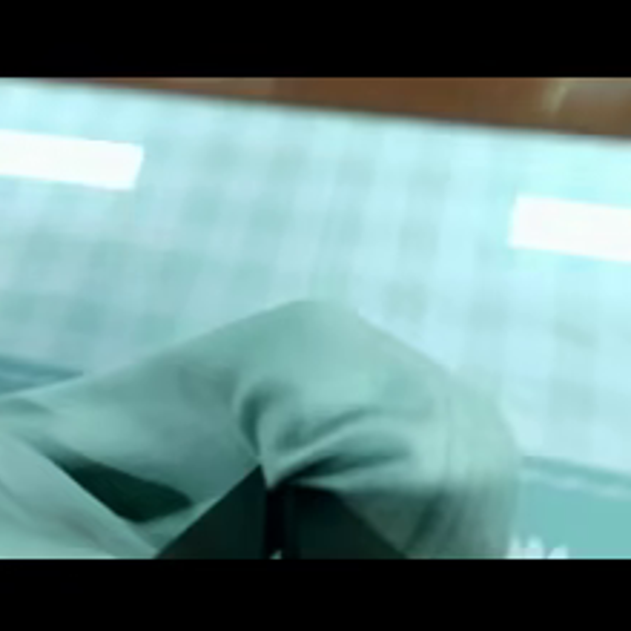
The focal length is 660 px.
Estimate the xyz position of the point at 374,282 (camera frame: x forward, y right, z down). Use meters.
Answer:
(0.669, 0.059, -0.033)

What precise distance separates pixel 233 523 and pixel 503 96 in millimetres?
714

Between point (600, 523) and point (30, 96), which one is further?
point (30, 96)

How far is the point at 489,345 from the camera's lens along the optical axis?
63.3cm

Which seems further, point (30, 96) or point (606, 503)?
point (30, 96)

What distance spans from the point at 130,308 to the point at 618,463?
0.48 meters

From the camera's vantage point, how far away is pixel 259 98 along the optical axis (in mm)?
778

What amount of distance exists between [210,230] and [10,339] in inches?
9.29

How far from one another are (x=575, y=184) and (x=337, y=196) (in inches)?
9.56

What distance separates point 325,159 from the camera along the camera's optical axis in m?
0.74

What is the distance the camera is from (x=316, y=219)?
0.70 metres

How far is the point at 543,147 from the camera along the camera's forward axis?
0.73 m

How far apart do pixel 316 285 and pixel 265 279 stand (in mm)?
53

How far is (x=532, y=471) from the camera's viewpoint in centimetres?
57.9

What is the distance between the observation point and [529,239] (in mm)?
679

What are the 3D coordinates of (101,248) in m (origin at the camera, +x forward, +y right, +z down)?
(0.697, -0.229, -0.073)

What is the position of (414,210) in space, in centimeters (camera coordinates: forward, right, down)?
(70.2, 10.3, -10.9)

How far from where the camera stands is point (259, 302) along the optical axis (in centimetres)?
66.2

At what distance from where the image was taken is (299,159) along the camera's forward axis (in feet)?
2.42

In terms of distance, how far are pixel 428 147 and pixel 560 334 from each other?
0.816 feet
